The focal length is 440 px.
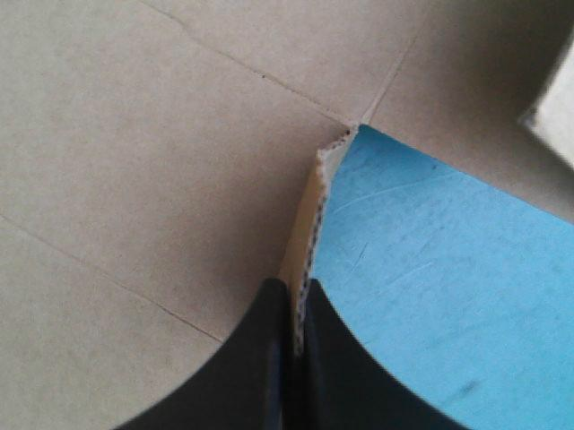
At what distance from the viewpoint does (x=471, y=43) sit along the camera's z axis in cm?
22.2

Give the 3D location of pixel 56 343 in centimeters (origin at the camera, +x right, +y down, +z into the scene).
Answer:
(-11.3, 7.3, 21.9)

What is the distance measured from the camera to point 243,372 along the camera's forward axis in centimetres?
7.5

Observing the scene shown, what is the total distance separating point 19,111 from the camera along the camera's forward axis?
206 mm

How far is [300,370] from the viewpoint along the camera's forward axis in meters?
0.097

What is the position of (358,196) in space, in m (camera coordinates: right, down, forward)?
(0.037, 0.001, 0.227)

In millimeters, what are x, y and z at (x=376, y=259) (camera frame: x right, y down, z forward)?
(47, 34, 232)

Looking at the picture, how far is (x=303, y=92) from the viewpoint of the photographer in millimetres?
218

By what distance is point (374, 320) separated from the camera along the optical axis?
0.235 m

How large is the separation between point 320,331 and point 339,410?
2.7 cm

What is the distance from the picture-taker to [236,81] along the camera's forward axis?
0.214 metres

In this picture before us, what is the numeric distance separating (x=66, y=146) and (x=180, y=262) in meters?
0.077

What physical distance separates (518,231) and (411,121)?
0.084 m

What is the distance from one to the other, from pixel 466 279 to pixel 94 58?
0.216 metres

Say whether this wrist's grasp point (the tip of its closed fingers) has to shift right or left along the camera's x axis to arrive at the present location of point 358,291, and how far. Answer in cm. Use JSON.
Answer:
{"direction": "right", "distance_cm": 3.7}

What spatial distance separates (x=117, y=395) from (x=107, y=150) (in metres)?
0.123

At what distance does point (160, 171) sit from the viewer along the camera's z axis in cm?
21.5

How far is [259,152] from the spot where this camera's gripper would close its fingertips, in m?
0.111

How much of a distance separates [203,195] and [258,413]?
0.163 meters

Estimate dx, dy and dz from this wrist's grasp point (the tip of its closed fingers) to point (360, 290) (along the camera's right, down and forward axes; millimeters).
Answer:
(38, 19, 111)

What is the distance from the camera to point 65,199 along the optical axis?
0.697 feet

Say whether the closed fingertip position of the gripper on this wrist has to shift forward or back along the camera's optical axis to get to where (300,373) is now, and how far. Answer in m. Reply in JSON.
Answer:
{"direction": "back", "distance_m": 0.027}
